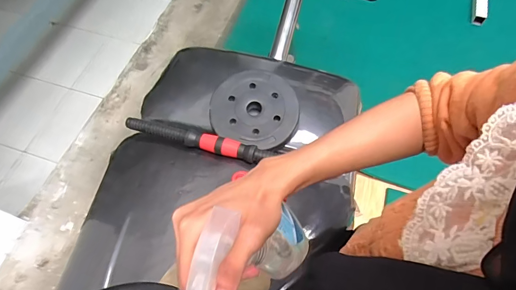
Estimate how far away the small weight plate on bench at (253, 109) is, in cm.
69.3
